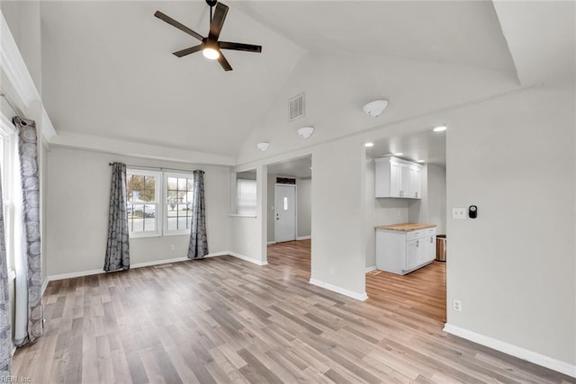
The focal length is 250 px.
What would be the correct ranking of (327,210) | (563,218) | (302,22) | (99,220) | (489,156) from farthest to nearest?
(99,220)
(327,210)
(302,22)
(489,156)
(563,218)

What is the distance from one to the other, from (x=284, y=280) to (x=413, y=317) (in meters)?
2.10

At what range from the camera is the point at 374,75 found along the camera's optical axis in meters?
3.20

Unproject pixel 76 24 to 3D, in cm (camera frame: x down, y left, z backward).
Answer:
(-192, 243, -290)

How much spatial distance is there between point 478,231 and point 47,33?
510 cm

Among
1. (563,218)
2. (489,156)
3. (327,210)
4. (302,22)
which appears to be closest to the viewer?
(563,218)

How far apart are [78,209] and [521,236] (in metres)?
6.35

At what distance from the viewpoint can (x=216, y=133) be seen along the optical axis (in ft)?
17.6

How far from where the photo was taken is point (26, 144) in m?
2.42

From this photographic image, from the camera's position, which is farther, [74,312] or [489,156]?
[74,312]

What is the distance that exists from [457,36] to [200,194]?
17.6 feet

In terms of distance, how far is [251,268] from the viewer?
5148 mm

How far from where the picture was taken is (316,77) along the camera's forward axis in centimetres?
396

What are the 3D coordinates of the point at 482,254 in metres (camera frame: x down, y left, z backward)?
(0.60, -1.84, -2.40)

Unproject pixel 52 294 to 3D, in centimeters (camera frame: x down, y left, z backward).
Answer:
(151, 347, -375)

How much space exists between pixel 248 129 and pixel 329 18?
131 inches

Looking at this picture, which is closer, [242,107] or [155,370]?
[155,370]

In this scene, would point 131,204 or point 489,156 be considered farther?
point 131,204

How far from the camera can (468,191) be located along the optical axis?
8.15 feet

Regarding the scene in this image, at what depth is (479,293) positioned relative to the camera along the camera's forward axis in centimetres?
243

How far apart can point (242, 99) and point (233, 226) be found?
123 inches

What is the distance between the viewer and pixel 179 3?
113 inches

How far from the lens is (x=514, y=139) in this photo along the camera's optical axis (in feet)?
7.36
